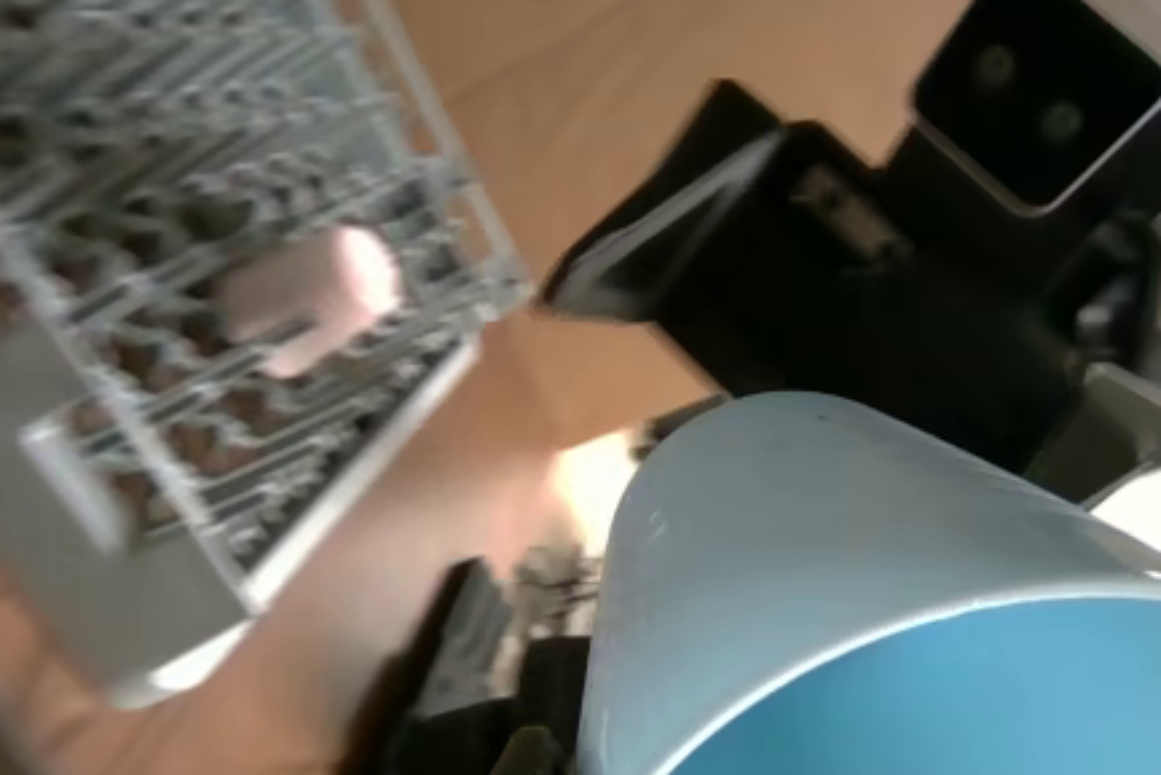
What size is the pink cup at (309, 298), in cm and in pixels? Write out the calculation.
Real size: about 10.6 cm
Opposite edges: (234, 342), (391, 250)
Size in pixels = sqrt((391 - 234)^2 + (342 - 250)^2) = 182 px
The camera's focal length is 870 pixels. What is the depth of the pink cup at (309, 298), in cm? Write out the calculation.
Depth = focal length * real size / size in pixels = 870 * 10.6 / 182 = 50.7 cm
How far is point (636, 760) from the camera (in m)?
0.070
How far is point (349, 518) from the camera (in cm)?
60.0
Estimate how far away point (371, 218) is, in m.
0.696
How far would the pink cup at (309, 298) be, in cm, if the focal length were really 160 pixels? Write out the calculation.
Depth = focal length * real size / size in pixels = 160 * 10.6 / 182 = 9.3 cm
